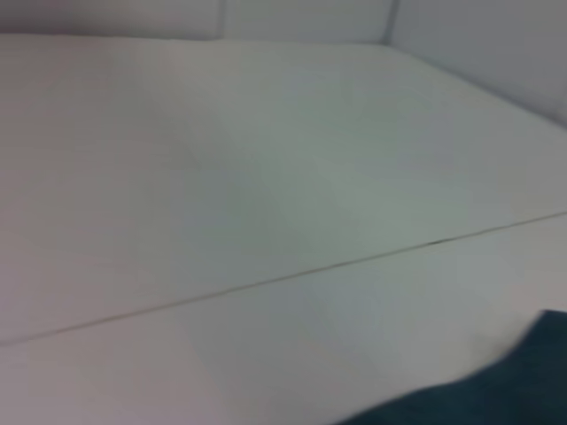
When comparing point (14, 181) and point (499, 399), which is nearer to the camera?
point (499, 399)

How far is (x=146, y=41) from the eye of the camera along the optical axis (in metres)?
0.799

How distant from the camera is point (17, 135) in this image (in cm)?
48.8

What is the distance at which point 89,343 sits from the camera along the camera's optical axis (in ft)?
0.981

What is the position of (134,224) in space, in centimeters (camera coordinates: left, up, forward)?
(10.6, -0.6, 40.2)

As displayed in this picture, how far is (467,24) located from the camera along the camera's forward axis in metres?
0.950

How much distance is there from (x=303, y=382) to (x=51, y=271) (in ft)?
0.566

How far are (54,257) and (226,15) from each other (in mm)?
615

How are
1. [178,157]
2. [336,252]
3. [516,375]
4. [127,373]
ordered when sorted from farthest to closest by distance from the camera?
[178,157], [336,252], [516,375], [127,373]

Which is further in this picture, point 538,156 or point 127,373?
point 538,156

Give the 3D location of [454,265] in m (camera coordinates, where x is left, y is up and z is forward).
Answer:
(-0.141, -0.039, 0.433)

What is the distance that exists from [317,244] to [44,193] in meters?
0.214

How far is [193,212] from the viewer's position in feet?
1.417

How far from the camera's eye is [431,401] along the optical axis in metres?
0.302

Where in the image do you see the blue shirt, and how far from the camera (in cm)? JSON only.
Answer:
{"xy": [496, 399], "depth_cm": 31.3}

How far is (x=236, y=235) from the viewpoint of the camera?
41.4 centimetres

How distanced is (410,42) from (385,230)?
708 mm

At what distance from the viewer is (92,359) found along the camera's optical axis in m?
0.290
